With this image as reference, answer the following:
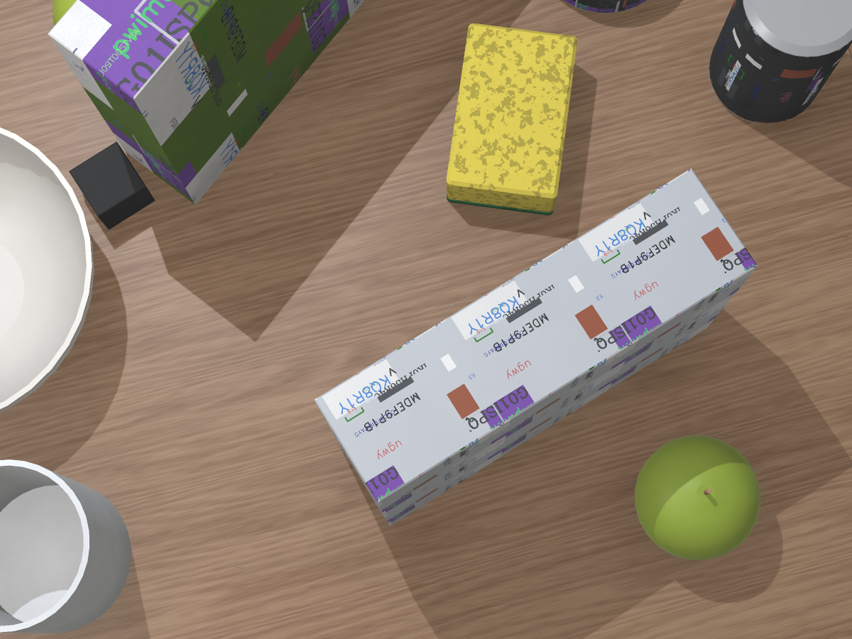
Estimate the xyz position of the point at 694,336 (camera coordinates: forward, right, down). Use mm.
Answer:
(951, 154, 10)

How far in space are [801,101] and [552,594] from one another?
31.1 cm

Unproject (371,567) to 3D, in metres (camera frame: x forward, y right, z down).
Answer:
(0.928, -0.030, 0.139)

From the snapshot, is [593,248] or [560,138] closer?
[593,248]

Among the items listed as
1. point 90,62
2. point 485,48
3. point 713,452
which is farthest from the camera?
point 485,48

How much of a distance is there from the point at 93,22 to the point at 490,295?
229 mm

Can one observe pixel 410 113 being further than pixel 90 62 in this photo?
Yes

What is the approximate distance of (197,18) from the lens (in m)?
0.79

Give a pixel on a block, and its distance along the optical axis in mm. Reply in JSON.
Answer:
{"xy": [111, 185], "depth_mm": 940}

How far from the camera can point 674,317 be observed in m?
0.79

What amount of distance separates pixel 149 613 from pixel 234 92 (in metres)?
0.29

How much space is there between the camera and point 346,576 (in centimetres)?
92.8

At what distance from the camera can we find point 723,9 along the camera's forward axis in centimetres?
98.8

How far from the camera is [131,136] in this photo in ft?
2.95

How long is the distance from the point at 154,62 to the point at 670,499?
348mm

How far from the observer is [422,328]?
95.4cm

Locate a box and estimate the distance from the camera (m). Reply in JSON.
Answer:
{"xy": [537, 346], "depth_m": 0.787}

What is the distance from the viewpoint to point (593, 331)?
0.79m

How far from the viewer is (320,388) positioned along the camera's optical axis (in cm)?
94.8
